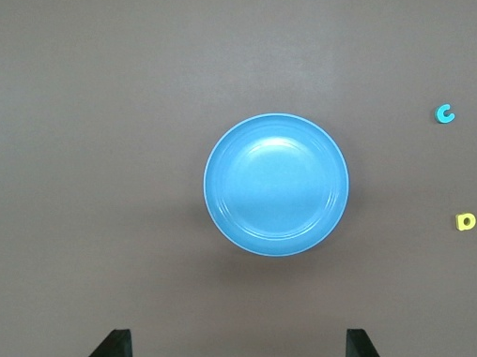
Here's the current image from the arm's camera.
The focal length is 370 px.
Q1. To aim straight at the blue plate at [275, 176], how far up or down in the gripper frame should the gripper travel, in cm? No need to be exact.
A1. 6 centimeters up

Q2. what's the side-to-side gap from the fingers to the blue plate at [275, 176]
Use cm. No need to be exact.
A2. 3 centimeters to the right

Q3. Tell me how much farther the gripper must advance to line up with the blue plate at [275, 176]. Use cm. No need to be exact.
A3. about 36 centimeters

